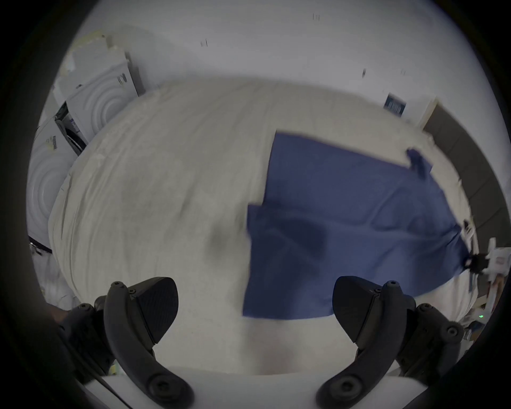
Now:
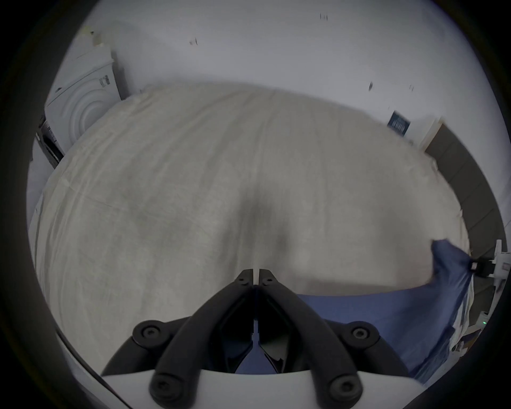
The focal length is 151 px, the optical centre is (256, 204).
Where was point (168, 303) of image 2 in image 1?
[206, 212]
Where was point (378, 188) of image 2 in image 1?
[367, 147]
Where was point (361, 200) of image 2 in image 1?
[351, 152]
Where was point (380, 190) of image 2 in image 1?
[369, 149]
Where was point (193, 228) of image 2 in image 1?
[227, 164]
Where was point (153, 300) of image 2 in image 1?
[194, 213]
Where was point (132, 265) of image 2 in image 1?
[176, 192]
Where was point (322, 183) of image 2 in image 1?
[318, 140]
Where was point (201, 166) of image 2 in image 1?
[228, 131]
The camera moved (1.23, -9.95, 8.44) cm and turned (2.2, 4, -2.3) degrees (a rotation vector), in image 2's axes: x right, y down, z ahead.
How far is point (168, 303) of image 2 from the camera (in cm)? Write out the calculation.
Match in image 1: (206, 212)
Lens distortion: too large to triangulate
Depth: about 13.4 cm
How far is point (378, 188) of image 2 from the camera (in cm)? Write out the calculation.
Match in image 1: (367, 147)
Lens distortion: too large to triangulate
Depth: about 27.6 cm
